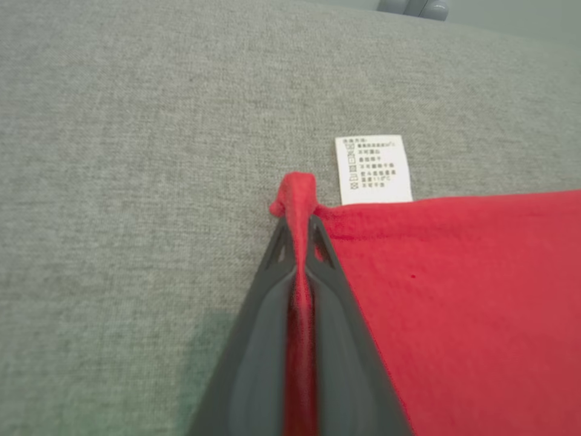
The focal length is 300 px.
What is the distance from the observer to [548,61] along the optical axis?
0.157 metres

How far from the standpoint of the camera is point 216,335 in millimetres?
78

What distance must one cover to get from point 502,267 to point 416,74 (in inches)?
3.55

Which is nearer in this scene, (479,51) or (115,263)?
(115,263)

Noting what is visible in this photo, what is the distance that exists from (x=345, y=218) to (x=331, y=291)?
0.103ft

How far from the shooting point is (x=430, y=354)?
86 millimetres

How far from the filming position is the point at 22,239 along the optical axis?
8.1 cm

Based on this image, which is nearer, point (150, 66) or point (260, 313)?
point (260, 313)

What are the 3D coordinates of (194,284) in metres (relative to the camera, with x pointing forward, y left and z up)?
(0.082, 0.027, -0.019)

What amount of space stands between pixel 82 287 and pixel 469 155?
0.458 feet

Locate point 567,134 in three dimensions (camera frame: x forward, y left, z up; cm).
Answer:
(13.0, -12.9, 3.9)

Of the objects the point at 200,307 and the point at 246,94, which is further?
the point at 246,94

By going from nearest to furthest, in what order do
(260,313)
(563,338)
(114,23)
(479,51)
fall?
1. (260,313)
2. (563,338)
3. (114,23)
4. (479,51)

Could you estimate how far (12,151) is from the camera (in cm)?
9.1

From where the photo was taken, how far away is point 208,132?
103 millimetres

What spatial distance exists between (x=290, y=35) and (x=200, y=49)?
42 mm

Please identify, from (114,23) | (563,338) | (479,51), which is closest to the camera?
(563,338)

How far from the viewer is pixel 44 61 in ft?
0.352

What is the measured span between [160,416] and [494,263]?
0.112m

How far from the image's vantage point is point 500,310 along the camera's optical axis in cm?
9.5

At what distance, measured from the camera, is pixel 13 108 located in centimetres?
9.7

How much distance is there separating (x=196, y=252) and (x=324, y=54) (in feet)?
0.335

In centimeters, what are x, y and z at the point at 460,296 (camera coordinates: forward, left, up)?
(9.5, -5.5, -2.5)
